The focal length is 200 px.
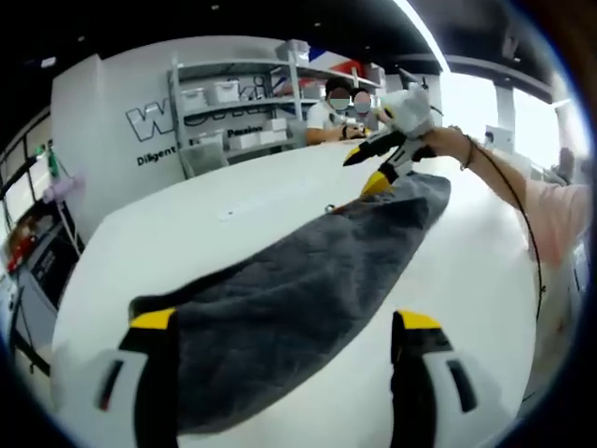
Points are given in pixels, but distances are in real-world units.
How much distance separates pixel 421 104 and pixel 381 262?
9.28 inches

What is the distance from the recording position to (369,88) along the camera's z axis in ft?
12.673

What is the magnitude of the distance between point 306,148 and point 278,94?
2.192m

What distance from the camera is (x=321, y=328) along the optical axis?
15.3 centimetres

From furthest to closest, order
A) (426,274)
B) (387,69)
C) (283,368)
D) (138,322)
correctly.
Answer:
(387,69) > (426,274) > (283,368) > (138,322)

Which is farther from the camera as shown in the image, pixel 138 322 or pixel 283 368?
pixel 283 368

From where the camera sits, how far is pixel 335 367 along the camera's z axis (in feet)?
0.420

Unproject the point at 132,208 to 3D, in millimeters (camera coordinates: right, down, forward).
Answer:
(-671, -64, 612)

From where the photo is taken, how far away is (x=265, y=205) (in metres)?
0.426

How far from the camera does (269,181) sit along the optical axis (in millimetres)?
587

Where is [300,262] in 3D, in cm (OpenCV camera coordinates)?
(0.9, 4.7, 23.4)

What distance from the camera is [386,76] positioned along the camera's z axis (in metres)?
4.036

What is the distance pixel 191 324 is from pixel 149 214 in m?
0.521

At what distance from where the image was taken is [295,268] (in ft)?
0.741

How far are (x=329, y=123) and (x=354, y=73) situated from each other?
2692 mm

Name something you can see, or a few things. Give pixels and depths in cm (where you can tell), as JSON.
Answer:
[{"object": "towel", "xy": [307, 281], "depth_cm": 19.8}, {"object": "white desk", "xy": [205, 224], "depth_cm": 38.4}, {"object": "lettered white wall", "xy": [113, 121]}]

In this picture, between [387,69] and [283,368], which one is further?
[387,69]

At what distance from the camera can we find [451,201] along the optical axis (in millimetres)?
356
